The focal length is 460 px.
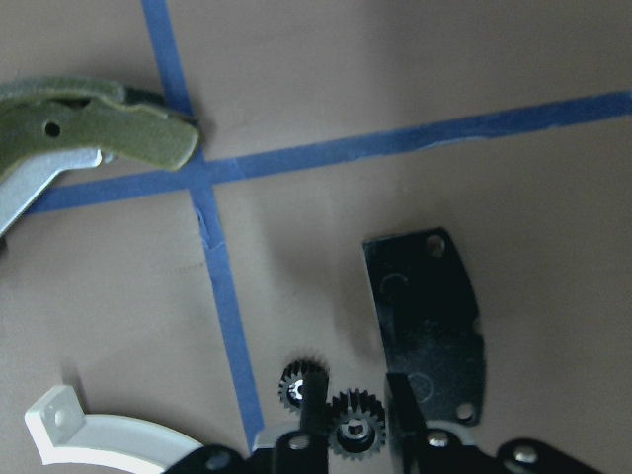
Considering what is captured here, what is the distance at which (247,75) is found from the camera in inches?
7.27

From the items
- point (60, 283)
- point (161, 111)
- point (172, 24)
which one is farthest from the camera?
point (60, 283)

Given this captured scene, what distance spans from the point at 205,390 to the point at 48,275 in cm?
8.9

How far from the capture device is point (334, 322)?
0.20 metres

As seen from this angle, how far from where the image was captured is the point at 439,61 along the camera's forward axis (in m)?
0.18

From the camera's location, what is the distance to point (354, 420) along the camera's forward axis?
0.530 feet

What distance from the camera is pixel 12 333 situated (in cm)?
21.5

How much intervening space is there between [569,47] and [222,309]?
0.18m

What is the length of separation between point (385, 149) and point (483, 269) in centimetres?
6.5

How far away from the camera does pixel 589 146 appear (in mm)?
180

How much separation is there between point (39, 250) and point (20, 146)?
1.96 inches

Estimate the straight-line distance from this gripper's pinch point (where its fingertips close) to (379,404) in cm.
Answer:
0.9

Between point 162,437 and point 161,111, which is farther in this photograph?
point 162,437

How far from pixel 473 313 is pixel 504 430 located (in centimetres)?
6.2

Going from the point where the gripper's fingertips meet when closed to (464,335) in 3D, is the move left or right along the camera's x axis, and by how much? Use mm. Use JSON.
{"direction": "right", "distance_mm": 48}

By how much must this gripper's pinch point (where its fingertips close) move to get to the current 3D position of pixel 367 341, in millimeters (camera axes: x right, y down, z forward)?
(9, -12, 42)

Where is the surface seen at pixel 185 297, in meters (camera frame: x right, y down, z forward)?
(-0.060, 0.026, 0.205)

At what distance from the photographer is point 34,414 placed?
195 millimetres

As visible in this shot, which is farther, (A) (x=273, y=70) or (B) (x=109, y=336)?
(B) (x=109, y=336)

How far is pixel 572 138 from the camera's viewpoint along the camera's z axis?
0.590 feet

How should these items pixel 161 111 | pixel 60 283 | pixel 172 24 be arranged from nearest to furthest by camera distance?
pixel 161 111 → pixel 172 24 → pixel 60 283

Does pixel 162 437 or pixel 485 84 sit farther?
pixel 162 437

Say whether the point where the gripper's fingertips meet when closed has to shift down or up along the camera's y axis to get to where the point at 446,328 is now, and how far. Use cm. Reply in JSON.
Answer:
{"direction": "up", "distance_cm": 2.1}

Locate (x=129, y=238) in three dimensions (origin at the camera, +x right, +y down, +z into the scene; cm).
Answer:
(-8.3, 0.0, 20.2)

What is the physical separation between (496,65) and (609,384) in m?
0.14

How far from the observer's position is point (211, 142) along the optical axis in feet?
0.63

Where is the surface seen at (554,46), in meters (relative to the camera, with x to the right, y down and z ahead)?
(0.090, -0.073, 0.174)
